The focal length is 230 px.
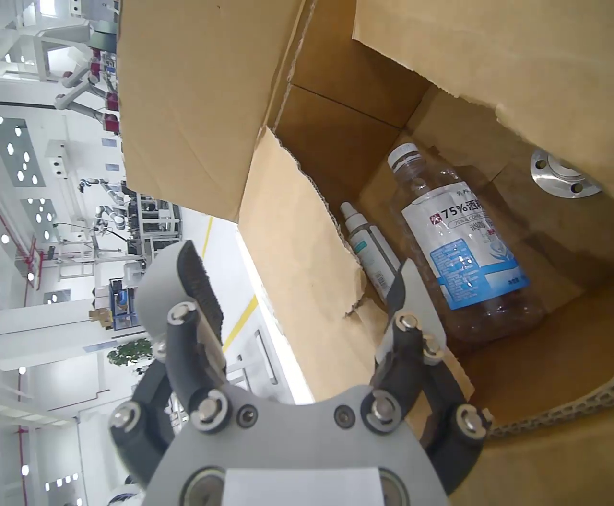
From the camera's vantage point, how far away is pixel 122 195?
13.834ft

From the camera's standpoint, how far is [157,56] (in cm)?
16.0

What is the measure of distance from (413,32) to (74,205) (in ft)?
21.52

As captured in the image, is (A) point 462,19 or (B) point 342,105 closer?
(A) point 462,19

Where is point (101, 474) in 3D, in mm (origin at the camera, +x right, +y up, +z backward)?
(-4079, -4548, -4136)

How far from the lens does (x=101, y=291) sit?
4703 mm

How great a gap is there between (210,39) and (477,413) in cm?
25.1

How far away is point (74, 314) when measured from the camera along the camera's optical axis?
4514mm

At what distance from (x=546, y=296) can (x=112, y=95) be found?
4.25 metres

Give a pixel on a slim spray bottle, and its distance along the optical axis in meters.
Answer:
(369, 249), 0.263 meters

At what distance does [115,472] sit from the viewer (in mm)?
4233

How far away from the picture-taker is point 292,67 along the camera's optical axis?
16.5cm

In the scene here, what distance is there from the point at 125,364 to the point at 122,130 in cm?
662.1

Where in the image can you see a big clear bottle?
[470, 254]

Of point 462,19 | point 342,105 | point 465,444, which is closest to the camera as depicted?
point 465,444

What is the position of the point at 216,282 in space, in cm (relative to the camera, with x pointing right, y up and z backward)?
(-107.7, -36.0, -297.6)

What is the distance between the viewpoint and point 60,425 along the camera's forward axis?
4324 millimetres

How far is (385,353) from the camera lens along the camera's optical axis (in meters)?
0.08

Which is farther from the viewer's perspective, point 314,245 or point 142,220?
point 142,220
